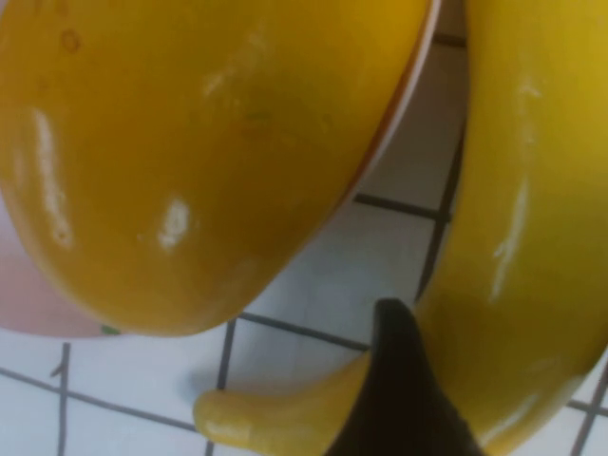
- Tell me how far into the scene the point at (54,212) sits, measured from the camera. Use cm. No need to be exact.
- roughly 8 cm
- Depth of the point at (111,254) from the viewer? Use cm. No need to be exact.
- roughly 9 cm
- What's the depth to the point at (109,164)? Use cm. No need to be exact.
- roughly 8 cm
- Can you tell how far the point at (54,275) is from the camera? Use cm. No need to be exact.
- roughly 9 cm
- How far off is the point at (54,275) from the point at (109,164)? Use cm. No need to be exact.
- roughly 2 cm
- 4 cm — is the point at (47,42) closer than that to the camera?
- no
